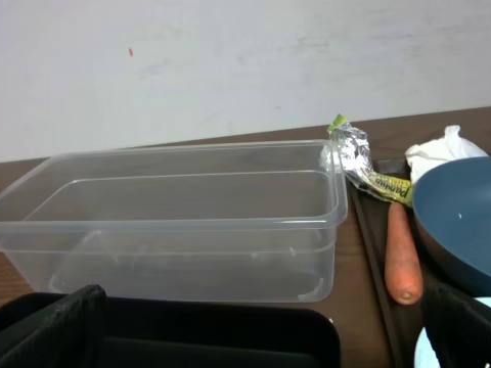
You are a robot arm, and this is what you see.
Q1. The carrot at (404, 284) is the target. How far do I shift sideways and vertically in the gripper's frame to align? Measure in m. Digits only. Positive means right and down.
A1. [0.107, 0.110]

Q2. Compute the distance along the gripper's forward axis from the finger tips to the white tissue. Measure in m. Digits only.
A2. 0.331

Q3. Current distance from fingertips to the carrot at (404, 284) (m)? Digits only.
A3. 0.198

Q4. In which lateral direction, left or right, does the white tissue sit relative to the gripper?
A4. right

